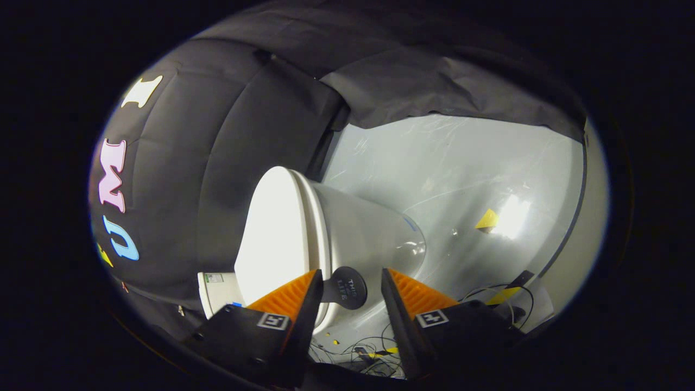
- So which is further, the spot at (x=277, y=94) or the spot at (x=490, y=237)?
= spot at (x=277, y=94)
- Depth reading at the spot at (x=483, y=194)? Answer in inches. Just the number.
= 13.2
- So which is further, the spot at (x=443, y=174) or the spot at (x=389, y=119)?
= spot at (x=389, y=119)
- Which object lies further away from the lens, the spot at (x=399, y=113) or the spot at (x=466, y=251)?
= spot at (x=399, y=113)
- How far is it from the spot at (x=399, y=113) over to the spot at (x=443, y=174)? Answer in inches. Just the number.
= 12.7
